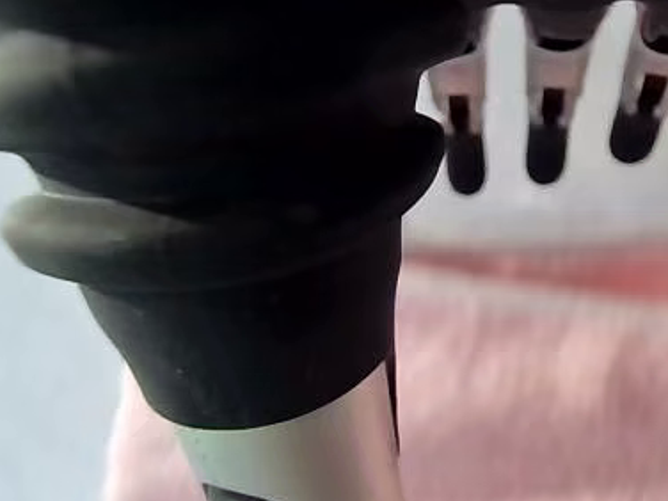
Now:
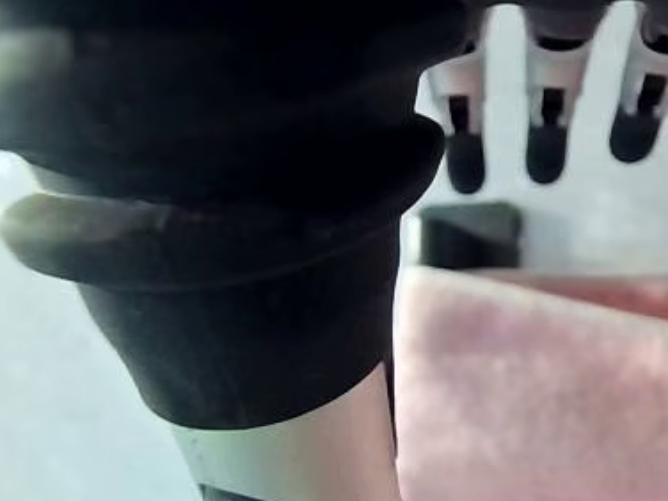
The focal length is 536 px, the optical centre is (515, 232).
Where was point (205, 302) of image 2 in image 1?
on the gripper
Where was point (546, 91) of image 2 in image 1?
on the gripper
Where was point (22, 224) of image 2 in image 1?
on the gripper
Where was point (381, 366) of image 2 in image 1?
on the gripper
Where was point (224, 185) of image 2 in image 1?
on the gripper
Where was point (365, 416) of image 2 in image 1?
on the gripper
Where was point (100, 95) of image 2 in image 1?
on the gripper
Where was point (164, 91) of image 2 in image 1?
on the gripper
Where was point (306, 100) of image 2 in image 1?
on the gripper
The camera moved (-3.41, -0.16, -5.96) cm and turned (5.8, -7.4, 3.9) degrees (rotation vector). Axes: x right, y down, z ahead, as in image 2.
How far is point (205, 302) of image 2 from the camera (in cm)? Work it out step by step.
Same point in image 1: it moves with the camera, so can't triangulate
Depth by eye ≈ 6.1 cm
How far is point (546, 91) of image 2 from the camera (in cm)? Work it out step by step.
Same point in image 1: it moves with the camera, so can't triangulate
Depth by eye ≈ 14.5 cm
